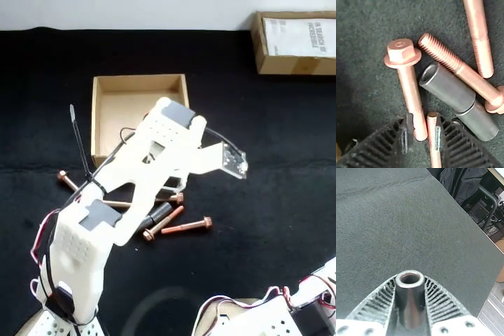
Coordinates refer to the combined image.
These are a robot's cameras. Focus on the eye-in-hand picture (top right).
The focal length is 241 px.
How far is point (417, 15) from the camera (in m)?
0.149
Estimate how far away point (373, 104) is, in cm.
17.6
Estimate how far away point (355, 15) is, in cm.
14.3
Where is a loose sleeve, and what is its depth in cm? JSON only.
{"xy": [447, 84], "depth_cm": 16.2}
